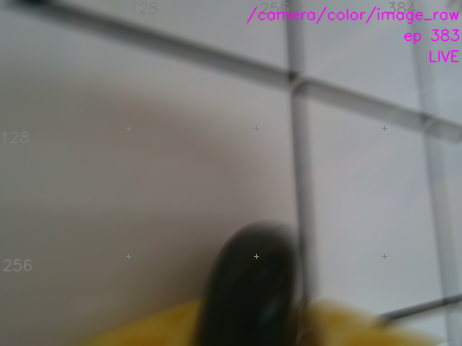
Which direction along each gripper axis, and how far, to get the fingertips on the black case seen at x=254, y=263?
Move the gripper 0.001 m left, 0.022 m up and 0.003 m back.

